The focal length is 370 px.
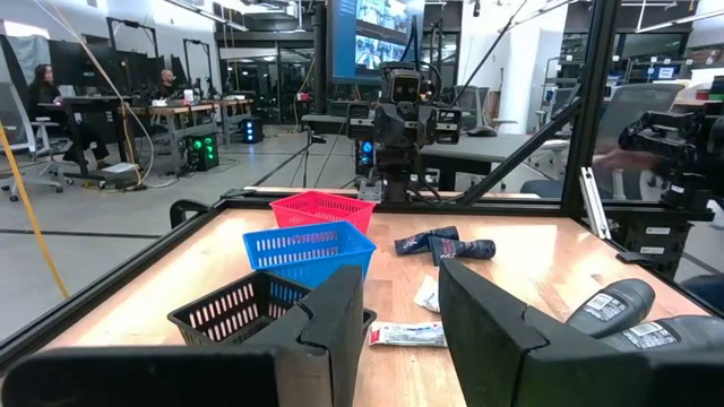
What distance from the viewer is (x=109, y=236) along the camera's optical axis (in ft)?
8.308

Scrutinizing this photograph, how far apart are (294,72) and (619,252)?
476.5 centimetres

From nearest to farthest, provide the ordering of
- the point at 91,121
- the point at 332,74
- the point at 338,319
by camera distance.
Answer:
1. the point at 338,319
2. the point at 332,74
3. the point at 91,121

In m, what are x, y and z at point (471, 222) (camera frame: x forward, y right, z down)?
(0.717, 0.208, 0.029)

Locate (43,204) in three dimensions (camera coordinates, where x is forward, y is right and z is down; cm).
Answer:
(314.8, -279.2, -3.0)

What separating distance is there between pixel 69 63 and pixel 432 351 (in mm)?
4455

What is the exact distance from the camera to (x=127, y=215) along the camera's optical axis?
113.69 inches

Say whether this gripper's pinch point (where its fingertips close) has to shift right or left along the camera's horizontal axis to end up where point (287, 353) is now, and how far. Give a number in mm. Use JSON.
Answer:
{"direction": "left", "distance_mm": 19}

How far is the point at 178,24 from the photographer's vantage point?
4.405 metres

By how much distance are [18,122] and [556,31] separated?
5.241m

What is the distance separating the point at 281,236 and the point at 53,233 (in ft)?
9.619

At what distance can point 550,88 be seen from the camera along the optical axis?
383.1 centimetres

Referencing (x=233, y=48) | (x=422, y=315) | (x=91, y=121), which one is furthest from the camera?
(x=233, y=48)

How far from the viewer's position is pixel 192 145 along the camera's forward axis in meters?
4.068

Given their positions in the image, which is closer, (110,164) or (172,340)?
(172,340)

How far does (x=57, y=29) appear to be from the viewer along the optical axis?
11.668ft

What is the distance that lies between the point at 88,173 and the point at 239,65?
2227 mm

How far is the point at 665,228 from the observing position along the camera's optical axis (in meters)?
0.735

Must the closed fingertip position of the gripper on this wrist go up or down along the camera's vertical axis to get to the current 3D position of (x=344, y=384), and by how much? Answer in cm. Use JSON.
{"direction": "down", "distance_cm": 1.7}

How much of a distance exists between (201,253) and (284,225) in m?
0.138

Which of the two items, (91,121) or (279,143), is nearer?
(91,121)

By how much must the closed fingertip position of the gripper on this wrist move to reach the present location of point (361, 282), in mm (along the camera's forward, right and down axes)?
(-19, -11, -1)

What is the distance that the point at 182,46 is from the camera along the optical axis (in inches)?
174.82

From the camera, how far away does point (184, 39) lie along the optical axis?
14.596 feet

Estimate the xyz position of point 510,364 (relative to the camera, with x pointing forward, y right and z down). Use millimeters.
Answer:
(63, 25, 27)

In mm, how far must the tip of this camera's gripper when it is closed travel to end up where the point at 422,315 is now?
333
